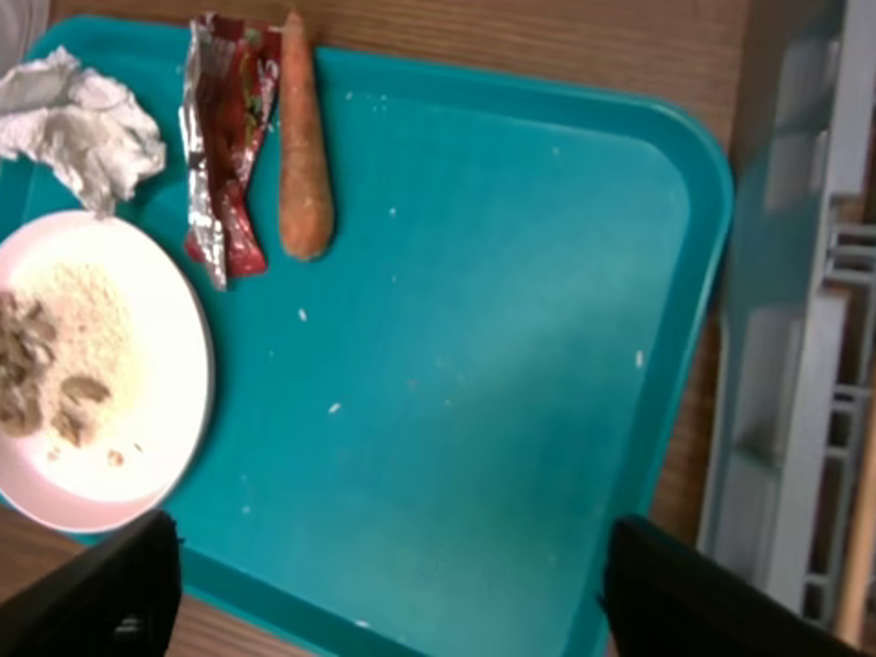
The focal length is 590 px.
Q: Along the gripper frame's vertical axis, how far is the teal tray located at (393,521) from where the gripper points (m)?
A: Shift 0.147 meters down.
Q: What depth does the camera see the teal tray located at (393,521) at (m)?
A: The camera is 0.306 meters from the teal tray.
